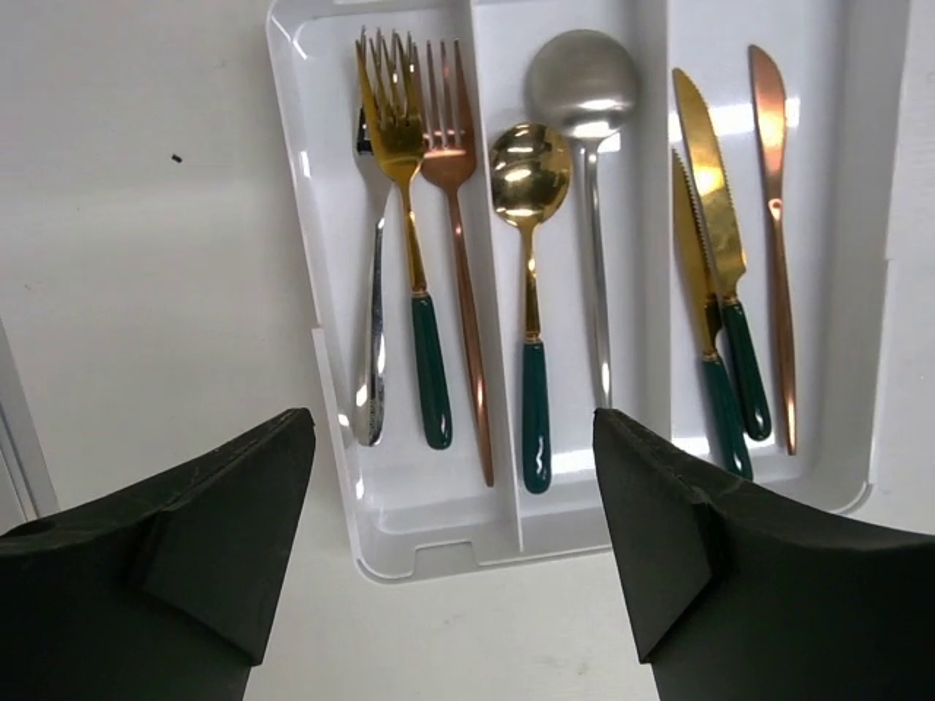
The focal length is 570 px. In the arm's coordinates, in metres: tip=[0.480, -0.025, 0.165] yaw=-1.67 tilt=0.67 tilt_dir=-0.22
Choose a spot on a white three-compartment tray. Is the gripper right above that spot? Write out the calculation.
White three-compartment tray: pixel (439, 535)
Where the gripper would land: (434, 331)
Error right in the image ≈ -0.001 m
Error up in the image ≈ -0.115 m
Image right, in the arm's axes = (cos(yaw), sin(yaw)) = (cos(-1.67), sin(-1.67)) = (-0.099, -0.995)
Image up, in the arm's axes = (-sin(yaw), cos(yaw)) = (0.995, -0.099)
Move = error right × image right + error up × image up = -0.001 × (-0.099, -0.995) + (-0.115) × (0.995, -0.099) = (-0.114, 0.012) m
New position = tip + move = (0.480, -0.025) + (-0.114, 0.012) = (0.366, -0.013) m
Distance to move = √((-0.114)² + 0.012²) = 0.115 m
Lined up (within 0.02 m)? 0.115 ≥ 0.02, so no
